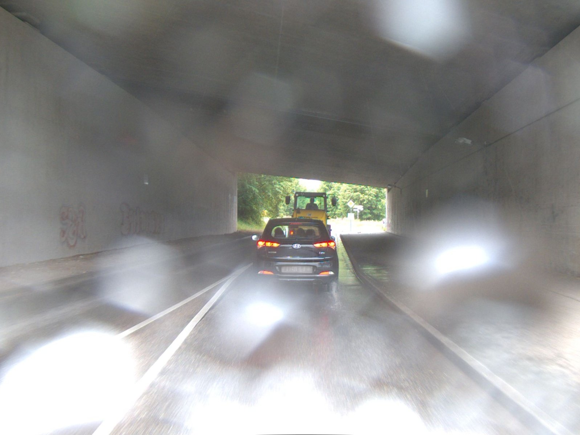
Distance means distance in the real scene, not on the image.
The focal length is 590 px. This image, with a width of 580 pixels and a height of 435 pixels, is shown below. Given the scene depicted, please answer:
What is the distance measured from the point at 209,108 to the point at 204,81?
6520 mm

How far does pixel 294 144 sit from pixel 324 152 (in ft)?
10.4

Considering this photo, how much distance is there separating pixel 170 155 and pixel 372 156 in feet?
52.4

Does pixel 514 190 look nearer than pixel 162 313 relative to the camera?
No

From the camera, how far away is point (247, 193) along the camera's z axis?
2325 inches

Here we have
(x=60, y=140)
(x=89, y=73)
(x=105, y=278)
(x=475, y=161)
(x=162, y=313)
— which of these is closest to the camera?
(x=162, y=313)

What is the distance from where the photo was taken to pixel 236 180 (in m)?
51.1

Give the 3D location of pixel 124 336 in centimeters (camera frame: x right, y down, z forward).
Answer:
(-208, 143, 741)

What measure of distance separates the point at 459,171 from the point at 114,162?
48.5ft

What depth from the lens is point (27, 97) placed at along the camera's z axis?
1603 centimetres

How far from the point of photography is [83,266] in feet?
52.8

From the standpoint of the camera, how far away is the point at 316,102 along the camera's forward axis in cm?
2581

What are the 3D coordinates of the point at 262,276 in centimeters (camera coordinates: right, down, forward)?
(-52, 106, 1099)

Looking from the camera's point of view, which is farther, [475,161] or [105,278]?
[475,161]

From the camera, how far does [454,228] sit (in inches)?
1068

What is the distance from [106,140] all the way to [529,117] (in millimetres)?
14484

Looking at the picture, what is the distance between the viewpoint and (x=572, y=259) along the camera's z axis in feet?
45.4

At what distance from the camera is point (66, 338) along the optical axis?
7.18 metres

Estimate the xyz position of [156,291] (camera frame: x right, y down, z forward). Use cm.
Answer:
(-266, 141, 1171)

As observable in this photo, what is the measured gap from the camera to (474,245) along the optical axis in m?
23.5

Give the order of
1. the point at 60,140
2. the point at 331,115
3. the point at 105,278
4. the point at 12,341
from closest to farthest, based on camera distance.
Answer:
the point at 12,341, the point at 105,278, the point at 60,140, the point at 331,115

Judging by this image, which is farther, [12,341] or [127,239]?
[127,239]

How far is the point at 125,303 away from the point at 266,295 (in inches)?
101
